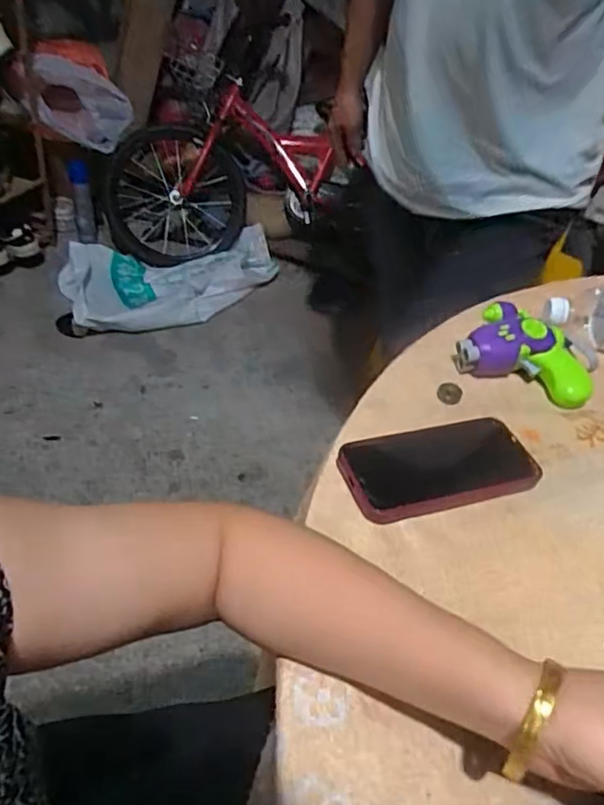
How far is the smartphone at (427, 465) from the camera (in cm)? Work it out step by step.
Opposite edges: (348, 489), (525, 448)
True size across the view ≈ 15.2 cm
Size in the image = √((525 - 348)² + (489 - 448)²) = 182 px
Focal length ≈ 600 px
Depth = focal length × true size / size in the image = 600 × 15.2 / 182 = 50.1 cm
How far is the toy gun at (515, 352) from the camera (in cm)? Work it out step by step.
Opposite edges: (455, 343), (593, 391)
True size across the view ≈ 14.8 cm
Size in the image = √((593 - 455)² + (391 - 343)²) = 146 px
Depth = focal length × true size / size in the image = 600 × 14.8 / 146 = 60.8 cm
